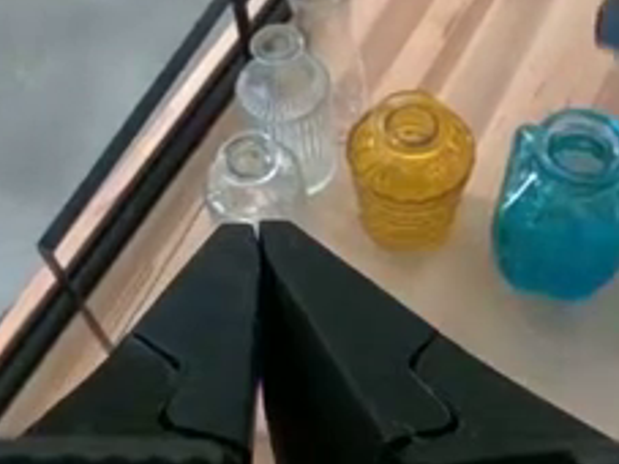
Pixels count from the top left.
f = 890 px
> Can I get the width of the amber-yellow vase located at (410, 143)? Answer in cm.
6.5 cm
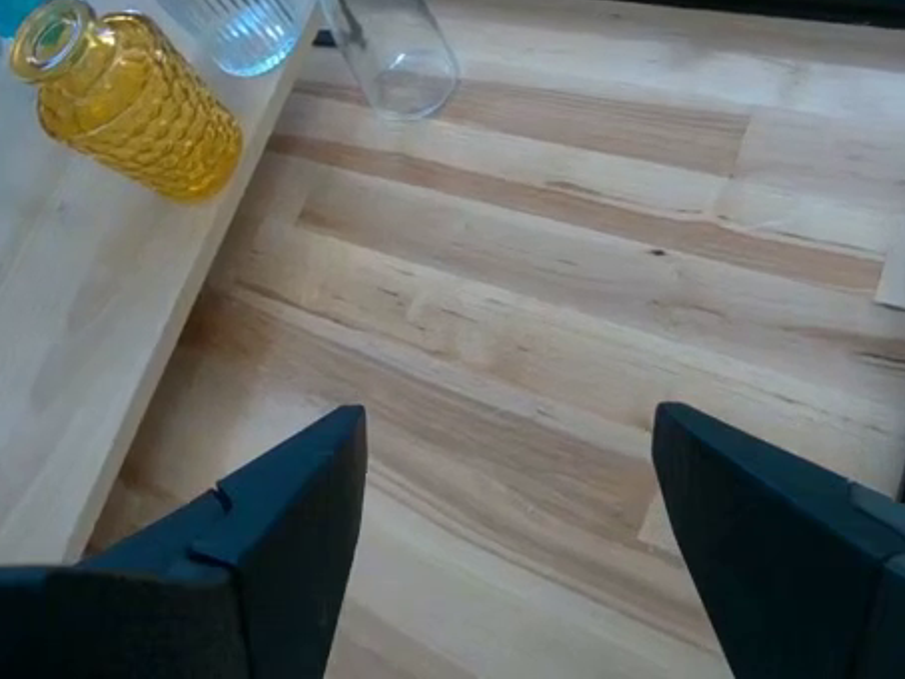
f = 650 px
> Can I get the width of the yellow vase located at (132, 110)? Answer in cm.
6.7 cm
